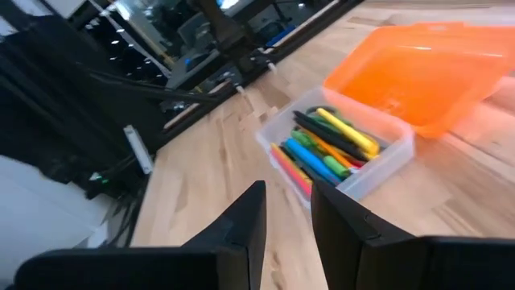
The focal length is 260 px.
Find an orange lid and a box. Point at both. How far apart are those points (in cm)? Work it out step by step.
Orange lid: pixel (424, 68), depth ≈ 34.0 cm
Box: pixel (372, 121), depth ≈ 31.2 cm
Offset in the image plane ≈ 10.8 cm
Depth offset = 34.0 − 31.2 = 2.8 cm
Total distance = √(offset in the image plane² + depth offset²) = √(10.8² + 2.8²) = 11.2 cm
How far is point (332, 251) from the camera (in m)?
0.08
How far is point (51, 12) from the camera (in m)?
2.98
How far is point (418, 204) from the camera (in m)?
0.24
